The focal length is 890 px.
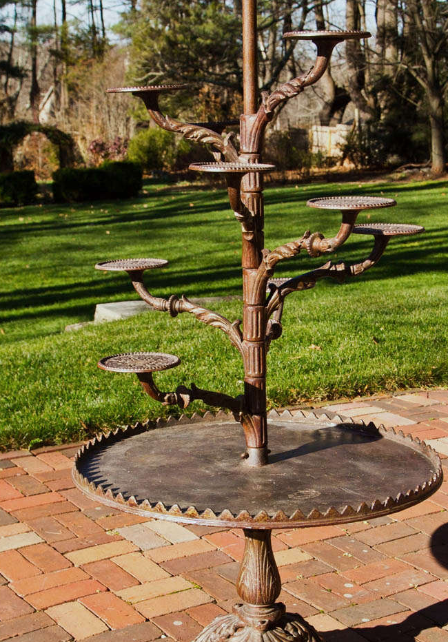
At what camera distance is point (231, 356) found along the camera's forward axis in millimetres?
6300

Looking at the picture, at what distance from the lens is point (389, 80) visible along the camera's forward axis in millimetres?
23962

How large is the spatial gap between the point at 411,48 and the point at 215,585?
872 inches

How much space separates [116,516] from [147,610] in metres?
0.88

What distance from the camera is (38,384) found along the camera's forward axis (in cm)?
580

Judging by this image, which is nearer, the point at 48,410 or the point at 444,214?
the point at 48,410

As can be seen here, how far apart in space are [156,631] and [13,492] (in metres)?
1.49

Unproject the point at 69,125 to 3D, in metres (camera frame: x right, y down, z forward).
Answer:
(-5.03, -6.38, 29.28)

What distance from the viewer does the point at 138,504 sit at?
2.25 m

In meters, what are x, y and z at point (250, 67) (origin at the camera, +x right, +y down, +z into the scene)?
(0.07, -0.71, 2.49)

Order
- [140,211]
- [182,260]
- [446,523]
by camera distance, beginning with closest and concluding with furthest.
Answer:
[446,523] < [182,260] < [140,211]

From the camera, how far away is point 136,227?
15.6 m

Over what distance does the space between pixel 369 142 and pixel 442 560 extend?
21.4m

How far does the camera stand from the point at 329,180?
2268cm

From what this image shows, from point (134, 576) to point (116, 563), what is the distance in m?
0.14

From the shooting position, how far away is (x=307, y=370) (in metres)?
5.89

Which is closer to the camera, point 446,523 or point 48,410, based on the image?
point 446,523

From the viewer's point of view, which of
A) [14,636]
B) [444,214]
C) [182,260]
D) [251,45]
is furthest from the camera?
[444,214]

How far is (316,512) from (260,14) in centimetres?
2582

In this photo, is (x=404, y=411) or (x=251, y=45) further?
(x=404, y=411)

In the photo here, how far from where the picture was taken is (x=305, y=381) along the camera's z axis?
224 inches

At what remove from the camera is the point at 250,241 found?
100 inches

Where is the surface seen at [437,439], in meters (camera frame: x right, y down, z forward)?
(1.19, 0.66, 4.90)
